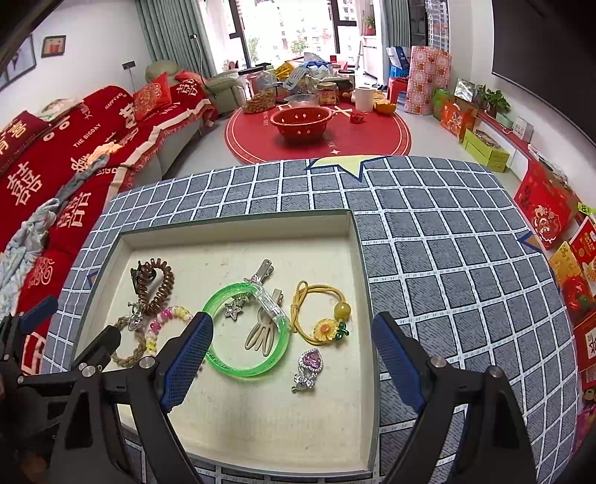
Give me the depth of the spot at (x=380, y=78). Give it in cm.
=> From the lens, the spot at (x=380, y=78) is about 232 centimeters away.
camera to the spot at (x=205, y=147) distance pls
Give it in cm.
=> Relative to the camera, the spot at (x=205, y=147) sits at a depth of 171 centimeters.
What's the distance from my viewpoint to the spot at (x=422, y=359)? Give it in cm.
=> From where the picture was taken, the spot at (x=422, y=359) is about 7 centimeters away.
